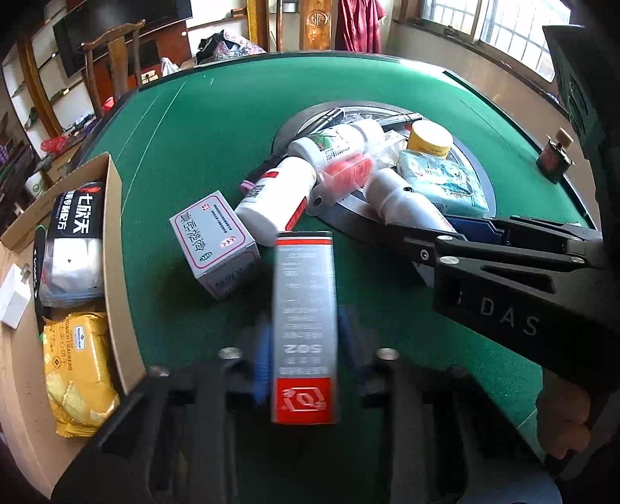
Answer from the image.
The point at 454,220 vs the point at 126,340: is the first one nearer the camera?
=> no
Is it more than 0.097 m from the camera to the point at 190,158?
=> yes
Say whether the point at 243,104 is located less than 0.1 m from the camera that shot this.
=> no
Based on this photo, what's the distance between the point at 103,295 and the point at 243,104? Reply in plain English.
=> Roughly 0.272 m.
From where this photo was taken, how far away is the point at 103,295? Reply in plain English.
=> 0.113 m, roughly.
